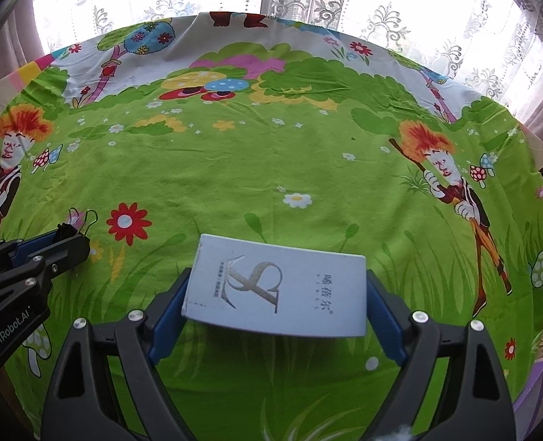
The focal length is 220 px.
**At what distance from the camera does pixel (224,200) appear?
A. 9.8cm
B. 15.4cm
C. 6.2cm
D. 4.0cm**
B.

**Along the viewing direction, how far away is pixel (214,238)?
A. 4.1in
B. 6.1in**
A.

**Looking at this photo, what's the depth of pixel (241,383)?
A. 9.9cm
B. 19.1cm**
A.

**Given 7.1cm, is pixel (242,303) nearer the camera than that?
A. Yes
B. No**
B.

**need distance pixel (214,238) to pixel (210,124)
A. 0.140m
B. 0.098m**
A.

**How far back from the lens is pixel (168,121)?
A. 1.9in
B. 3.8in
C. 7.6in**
C.

